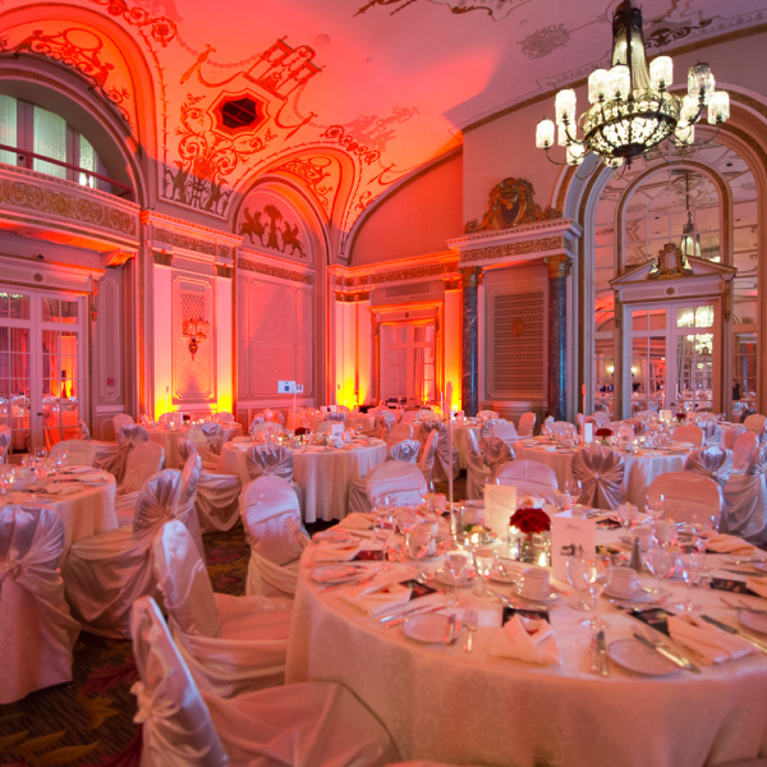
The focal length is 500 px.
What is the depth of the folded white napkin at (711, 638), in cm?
123.6
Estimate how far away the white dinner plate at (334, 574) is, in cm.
168.6
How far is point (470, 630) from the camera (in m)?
1.353
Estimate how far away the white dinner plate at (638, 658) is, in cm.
118.3
